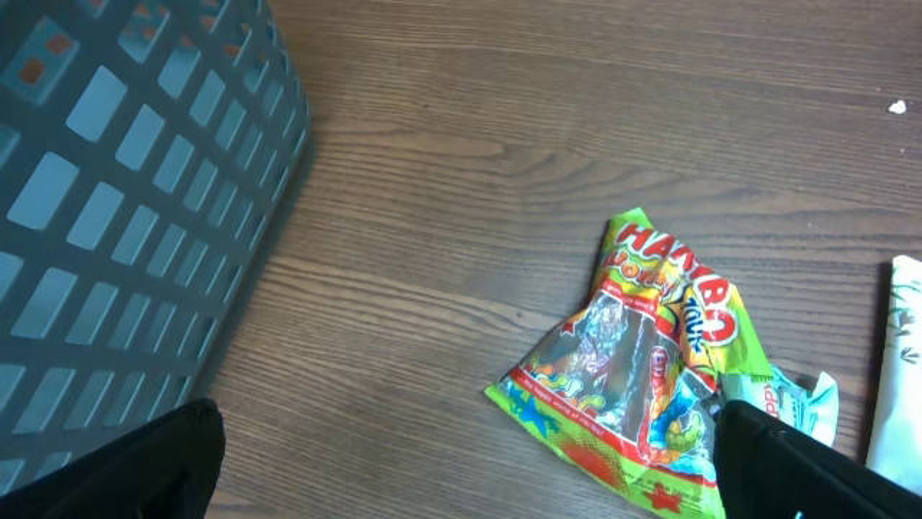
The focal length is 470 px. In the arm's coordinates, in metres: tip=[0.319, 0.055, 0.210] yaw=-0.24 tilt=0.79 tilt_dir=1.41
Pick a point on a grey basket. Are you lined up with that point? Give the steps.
Grey basket: pixel (154, 121)
Going straight down, the gripper lands at: (488, 425)
Error right in the picture ≈ -0.138 m
Error up in the picture ≈ 0.121 m
Picture right, in the arm's axes = (cos(yaw), sin(yaw)) = (cos(-0.24), sin(-0.24)) = (0.971, -0.238)
Picture up, in the arm's axes = (-sin(yaw), cos(yaw)) = (0.238, 0.971)
Move = error right × picture right + error up × picture up = -0.138 × (0.971, -0.238) + 0.121 × (0.238, 0.971) = (-0.105, 0.150) m
Target = tip + move = (0.319, 0.055) + (-0.105, 0.150) = (0.214, 0.205) m
Distance to move = √((-0.105)² + 0.150²) = 0.183 m
Lined up (within 0.02 m)? 0.183 ≥ 0.02, so no
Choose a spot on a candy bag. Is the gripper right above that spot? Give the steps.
Candy bag: pixel (610, 391)
Going straight down, the gripper lands at: (488, 425)
Error right in the picture ≈ 0.070 m
Error up in the picture ≈ 0.019 m
Picture right, in the arm's axes = (cos(yaw), sin(yaw)) = (cos(-0.24), sin(-0.24)) = (0.971, -0.238)
Picture up, in the arm's axes = (-sin(yaw), cos(yaw)) = (0.238, 0.971)
Move = error right × picture right + error up × picture up = 0.070 × (0.971, -0.238) + 0.019 × (0.238, 0.971) = (0.072, 0.002) m
Target = tip + move = (0.319, 0.055) + (0.072, 0.002) = (0.391, 0.057) m
Distance to move = √(0.072² + 0.002²) = 0.072 m
Lined up (within 0.02 m)? 0.072 ≥ 0.02, so no
